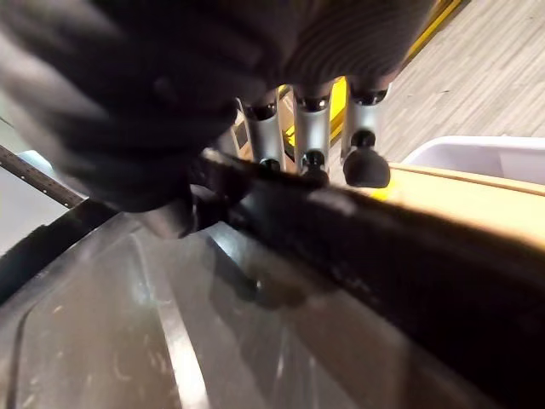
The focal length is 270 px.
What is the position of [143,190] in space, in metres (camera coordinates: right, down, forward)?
(-0.033, -0.008, 0.078)

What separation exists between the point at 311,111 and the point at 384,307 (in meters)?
0.096

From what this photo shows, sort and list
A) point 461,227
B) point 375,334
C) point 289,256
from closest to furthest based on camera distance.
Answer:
point 461,227 < point 375,334 < point 289,256

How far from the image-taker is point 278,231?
110 mm

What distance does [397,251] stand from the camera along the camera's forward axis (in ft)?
0.254

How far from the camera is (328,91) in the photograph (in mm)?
112

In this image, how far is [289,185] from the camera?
0.098 metres

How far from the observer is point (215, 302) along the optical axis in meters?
0.126

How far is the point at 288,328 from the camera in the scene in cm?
10.0

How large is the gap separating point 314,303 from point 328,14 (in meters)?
0.089

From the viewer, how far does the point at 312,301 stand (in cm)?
10.3

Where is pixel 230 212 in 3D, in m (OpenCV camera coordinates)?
(-0.014, -0.002, 0.130)

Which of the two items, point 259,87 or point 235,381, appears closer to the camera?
point 259,87

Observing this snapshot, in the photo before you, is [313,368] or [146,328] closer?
[313,368]

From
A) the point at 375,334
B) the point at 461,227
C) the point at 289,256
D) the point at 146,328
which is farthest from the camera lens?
the point at 146,328

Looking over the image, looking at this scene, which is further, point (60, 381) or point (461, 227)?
point (60, 381)

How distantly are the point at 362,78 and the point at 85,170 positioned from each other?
9.1 cm

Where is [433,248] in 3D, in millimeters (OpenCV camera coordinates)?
(42, 7, 66)

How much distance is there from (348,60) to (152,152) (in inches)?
2.32

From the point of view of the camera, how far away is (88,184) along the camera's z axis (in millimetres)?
73

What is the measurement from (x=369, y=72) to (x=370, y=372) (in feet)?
0.307

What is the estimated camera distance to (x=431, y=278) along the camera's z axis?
0.228 feet

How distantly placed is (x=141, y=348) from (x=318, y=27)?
0.493 ft
